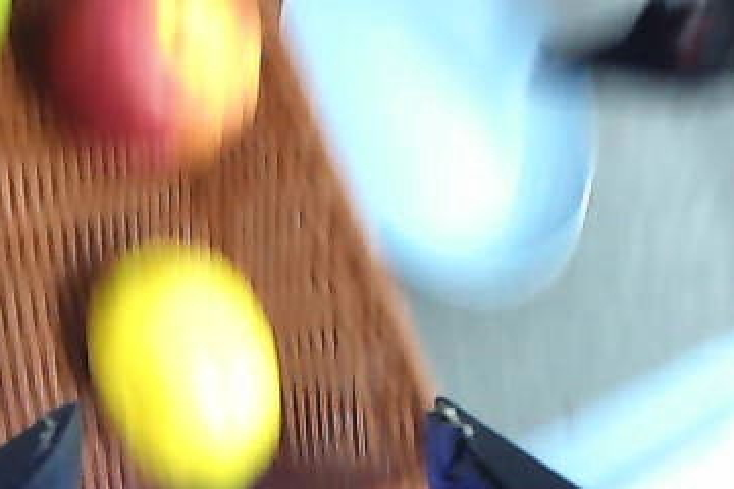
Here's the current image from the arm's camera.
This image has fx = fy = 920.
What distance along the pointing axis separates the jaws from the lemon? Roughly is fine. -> roughly 138 millimeters
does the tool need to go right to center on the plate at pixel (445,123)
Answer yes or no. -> yes
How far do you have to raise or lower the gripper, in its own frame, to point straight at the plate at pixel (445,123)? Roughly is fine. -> 38 millimeters down
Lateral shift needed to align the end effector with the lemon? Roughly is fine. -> 22 millimeters left
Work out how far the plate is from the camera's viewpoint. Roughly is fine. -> roughly 484 millimeters
